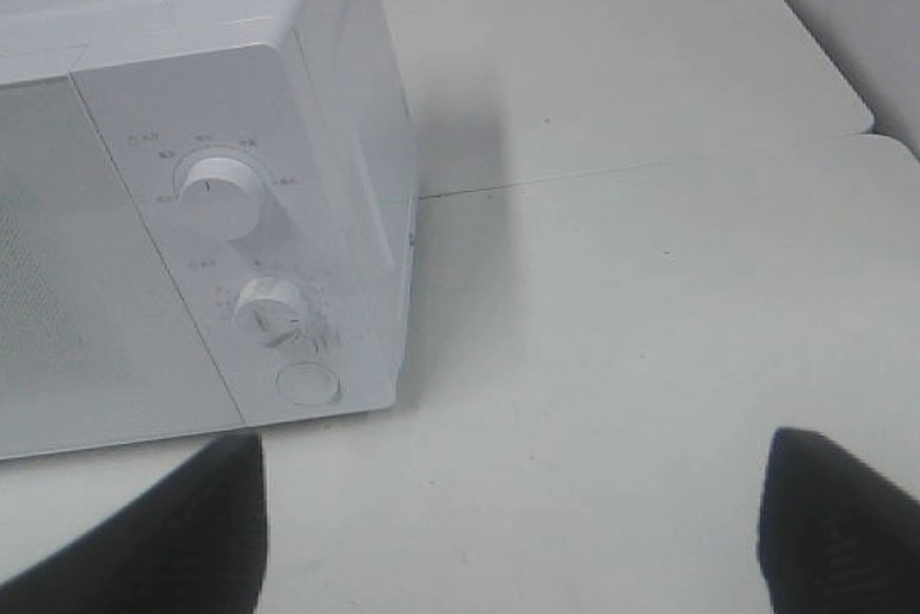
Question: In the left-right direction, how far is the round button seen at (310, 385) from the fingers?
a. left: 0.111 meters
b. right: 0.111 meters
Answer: a

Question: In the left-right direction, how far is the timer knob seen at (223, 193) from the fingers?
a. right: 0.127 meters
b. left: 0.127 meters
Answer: b

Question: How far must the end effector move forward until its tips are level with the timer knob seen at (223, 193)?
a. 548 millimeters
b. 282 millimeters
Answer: b

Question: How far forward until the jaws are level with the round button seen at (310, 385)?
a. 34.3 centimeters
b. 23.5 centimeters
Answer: a

